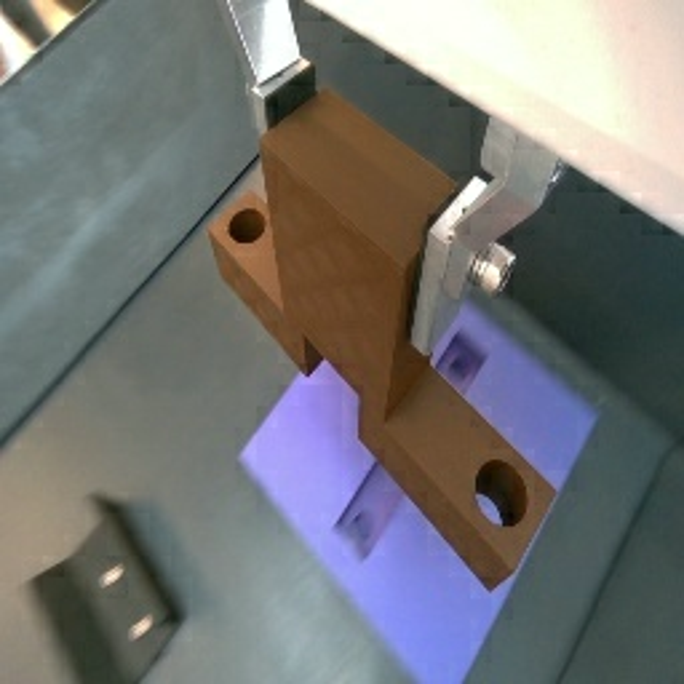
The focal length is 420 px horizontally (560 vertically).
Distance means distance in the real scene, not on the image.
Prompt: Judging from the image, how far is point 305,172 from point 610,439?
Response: 420 mm.

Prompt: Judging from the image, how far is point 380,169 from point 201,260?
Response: 442 mm.

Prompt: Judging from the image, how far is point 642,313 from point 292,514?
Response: 342 mm.

